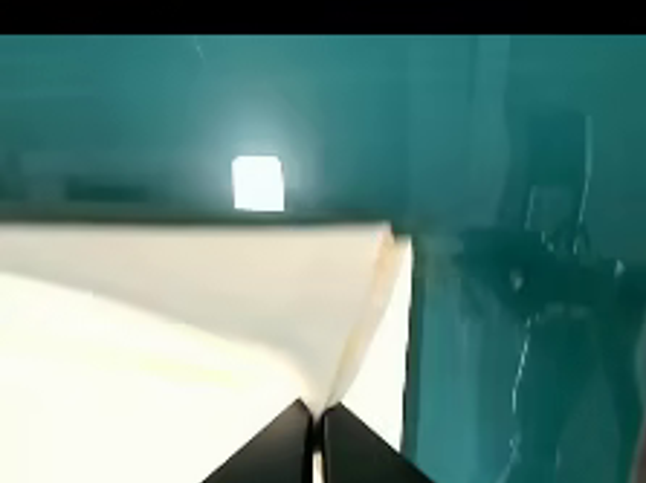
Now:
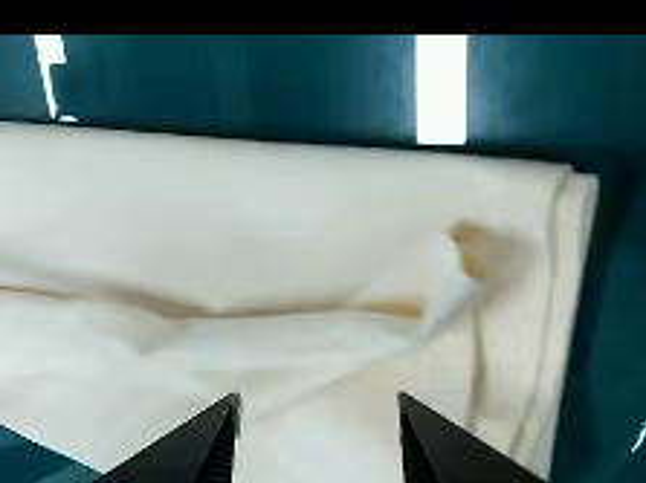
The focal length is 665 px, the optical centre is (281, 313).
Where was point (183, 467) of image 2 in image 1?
on the gripper
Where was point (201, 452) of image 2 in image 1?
on the gripper
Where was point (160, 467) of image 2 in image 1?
on the gripper
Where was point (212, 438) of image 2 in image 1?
on the gripper
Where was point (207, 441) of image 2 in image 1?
on the gripper
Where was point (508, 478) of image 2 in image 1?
on the gripper
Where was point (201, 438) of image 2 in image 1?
on the gripper
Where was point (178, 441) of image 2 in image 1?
on the gripper
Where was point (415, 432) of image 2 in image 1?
on the gripper
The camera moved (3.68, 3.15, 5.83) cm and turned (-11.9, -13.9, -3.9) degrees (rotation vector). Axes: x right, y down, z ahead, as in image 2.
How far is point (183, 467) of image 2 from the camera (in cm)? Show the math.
Same point in image 1: it moves with the camera, so can't triangulate
Depth ~ 12.4 cm
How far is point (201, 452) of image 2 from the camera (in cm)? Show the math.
Same point in image 1: it moves with the camera, so can't triangulate
Depth ~ 13.1 cm
